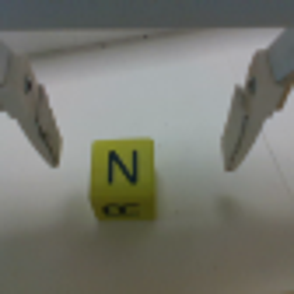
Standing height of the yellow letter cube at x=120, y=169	3.3 cm
